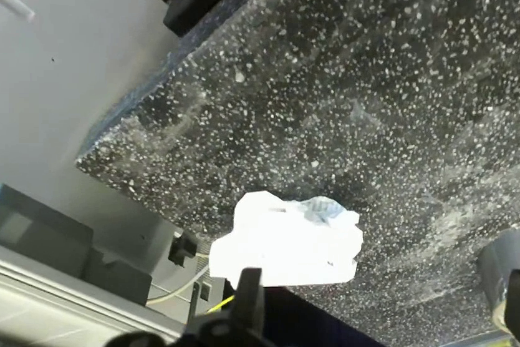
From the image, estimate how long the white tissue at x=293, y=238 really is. About 9.0 centimetres.
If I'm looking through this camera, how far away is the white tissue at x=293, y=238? About 27.4 centimetres.
